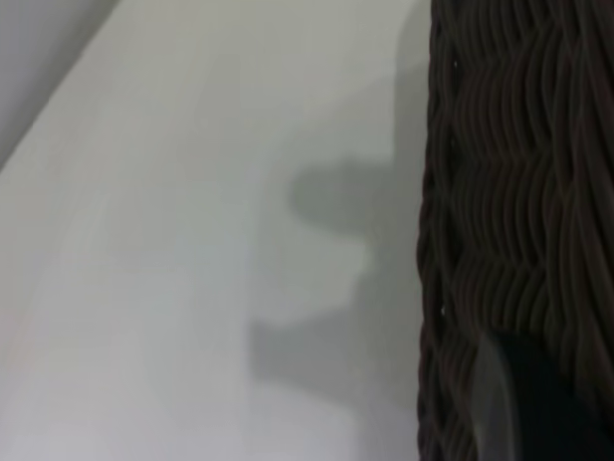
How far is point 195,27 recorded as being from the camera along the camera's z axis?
0.290 m

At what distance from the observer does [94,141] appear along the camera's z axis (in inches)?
11.81

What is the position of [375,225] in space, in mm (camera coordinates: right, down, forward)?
(31, -2, 277)

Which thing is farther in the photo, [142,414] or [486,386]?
[142,414]

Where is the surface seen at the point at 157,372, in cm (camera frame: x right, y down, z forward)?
(-7.2, 6.9, 29.6)

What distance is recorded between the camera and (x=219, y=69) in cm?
28.8

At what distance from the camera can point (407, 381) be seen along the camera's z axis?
0.907 feet

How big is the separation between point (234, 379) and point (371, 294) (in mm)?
78

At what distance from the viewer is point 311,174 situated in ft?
0.923

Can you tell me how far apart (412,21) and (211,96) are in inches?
3.84

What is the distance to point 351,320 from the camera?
28.0cm

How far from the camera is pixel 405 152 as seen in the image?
27.4 centimetres

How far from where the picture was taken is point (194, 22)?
0.290 meters

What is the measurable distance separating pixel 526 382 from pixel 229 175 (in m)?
0.205

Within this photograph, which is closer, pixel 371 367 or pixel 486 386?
pixel 486 386

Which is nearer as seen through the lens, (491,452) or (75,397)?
(491,452)

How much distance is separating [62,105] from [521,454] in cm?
28.1

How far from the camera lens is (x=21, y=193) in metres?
0.307

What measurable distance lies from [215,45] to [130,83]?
0.045 m

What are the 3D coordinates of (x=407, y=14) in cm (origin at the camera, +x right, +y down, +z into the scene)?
(4.4, -9.6, 27.2)

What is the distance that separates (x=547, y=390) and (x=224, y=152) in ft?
0.697
